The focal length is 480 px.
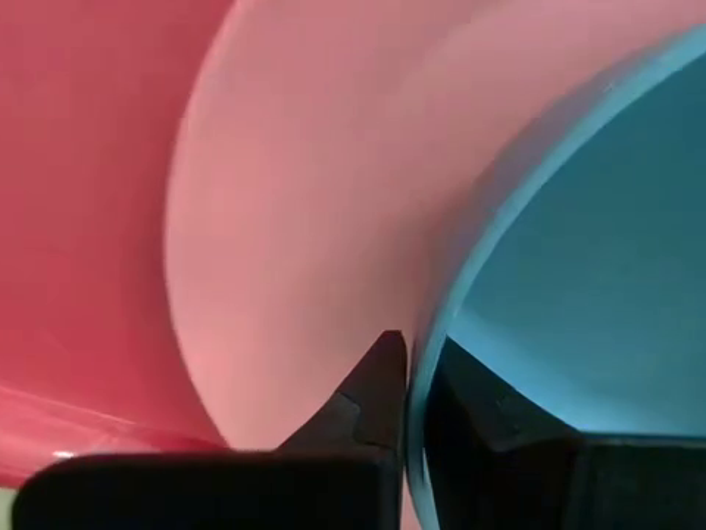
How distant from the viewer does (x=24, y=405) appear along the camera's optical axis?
157 mm

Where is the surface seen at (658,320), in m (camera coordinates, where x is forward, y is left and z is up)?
(0.138, -0.090, -0.016)

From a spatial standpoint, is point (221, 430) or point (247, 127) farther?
point (221, 430)

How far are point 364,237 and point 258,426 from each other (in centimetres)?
7.9

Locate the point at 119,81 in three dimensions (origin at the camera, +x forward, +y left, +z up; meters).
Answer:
(0.123, 0.060, 0.047)

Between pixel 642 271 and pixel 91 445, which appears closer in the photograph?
pixel 642 271

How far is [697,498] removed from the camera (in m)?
0.035

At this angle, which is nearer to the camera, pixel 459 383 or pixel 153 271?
pixel 459 383

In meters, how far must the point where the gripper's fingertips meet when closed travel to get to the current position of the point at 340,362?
0.058

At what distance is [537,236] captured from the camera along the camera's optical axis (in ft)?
0.417

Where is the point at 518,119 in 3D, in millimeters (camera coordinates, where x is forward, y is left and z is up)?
(133, -47, 41)

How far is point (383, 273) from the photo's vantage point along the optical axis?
5.90 inches

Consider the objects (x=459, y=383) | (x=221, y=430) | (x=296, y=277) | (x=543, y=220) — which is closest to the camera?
(x=459, y=383)

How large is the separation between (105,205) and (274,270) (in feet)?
0.166

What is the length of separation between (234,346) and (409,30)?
0.107 meters

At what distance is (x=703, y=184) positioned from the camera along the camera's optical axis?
0.397 feet

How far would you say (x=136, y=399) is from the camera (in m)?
0.162

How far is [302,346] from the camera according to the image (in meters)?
0.158

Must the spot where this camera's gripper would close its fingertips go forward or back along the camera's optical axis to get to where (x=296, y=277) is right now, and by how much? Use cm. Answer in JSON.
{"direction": "forward", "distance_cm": 3.9}

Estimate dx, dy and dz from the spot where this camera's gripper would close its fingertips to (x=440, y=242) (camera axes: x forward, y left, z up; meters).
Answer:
(0.038, -0.014, 0.025)

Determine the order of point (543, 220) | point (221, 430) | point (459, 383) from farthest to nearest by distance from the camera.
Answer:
point (221, 430) > point (543, 220) > point (459, 383)

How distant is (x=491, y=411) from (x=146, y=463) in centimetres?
4.7

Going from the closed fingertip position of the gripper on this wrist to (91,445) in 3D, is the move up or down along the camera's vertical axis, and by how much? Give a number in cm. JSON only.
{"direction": "down", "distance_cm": 4.5}

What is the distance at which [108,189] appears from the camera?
13.3 cm

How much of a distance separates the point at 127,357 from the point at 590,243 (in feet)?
0.476

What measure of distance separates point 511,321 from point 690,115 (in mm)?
67

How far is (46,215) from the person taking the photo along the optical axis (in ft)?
0.443
